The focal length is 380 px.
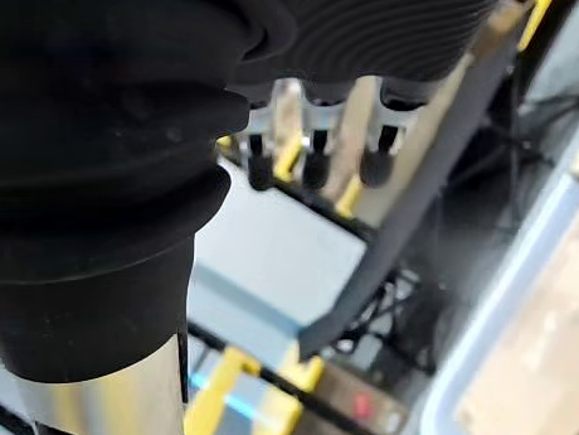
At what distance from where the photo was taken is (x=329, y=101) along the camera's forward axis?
12.8 cm

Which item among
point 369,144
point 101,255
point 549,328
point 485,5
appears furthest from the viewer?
point 549,328

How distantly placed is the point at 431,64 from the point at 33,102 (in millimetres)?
84

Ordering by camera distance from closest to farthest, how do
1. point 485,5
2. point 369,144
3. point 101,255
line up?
point 101,255, point 485,5, point 369,144

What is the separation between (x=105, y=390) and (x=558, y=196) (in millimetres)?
413

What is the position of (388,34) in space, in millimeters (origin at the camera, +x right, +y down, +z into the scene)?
(21, -38, 83)

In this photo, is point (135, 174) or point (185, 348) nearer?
point (135, 174)

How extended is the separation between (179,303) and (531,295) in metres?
0.33

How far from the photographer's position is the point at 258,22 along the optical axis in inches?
2.44

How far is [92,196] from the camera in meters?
0.05

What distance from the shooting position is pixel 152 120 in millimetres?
51

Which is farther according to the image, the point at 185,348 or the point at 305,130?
the point at 305,130

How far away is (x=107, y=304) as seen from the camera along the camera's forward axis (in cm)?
6.4

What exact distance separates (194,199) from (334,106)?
0.09m

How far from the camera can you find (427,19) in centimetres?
7.8

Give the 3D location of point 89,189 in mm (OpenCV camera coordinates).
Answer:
(-28, -4, 53)

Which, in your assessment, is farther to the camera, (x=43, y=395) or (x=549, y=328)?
(x=549, y=328)

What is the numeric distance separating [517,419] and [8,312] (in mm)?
303

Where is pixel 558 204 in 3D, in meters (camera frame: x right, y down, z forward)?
(0.243, -0.011, 0.361)

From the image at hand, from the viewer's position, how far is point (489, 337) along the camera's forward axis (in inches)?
13.50

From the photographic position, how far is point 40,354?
65mm

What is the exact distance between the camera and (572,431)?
21.7cm

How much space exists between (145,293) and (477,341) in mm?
361
